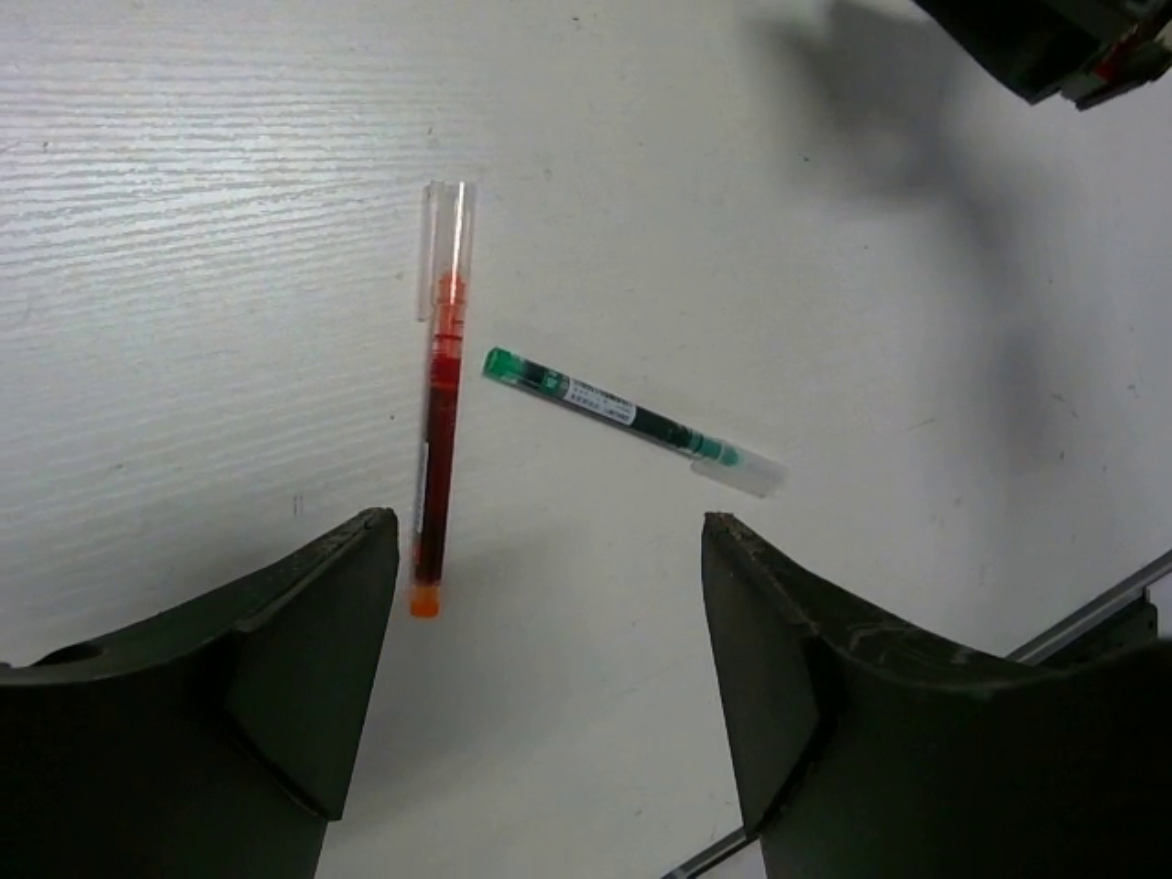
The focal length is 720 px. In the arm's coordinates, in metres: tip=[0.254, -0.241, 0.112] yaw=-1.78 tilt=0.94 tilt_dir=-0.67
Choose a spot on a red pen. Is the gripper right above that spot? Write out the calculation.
Red pen: at (440, 431)
Spot straight below the gripper: (402, 478)
Error right in the picture ≈ 0.010 m
Error up in the picture ≈ 0.015 m
Picture right, in the arm's axes = (cos(yaw), sin(yaw)) = (cos(-1.78), sin(-1.78)) = (-0.208, -0.978)
Picture up, in the arm's axes = (-sin(yaw), cos(yaw)) = (0.978, -0.208)
Move = error right × picture right + error up × picture up = 0.010 × (-0.208, -0.978) + 0.015 × (0.978, -0.208) = (0.013, -0.013) m
New position = tip + move = (0.254, -0.241) + (0.013, -0.013) = (0.267, -0.254) m
Length of the move = √(0.013² + (-0.013)²) = 0.018 m
Lined up (within 0.02 m)? 0.018 < 0.02, so yes
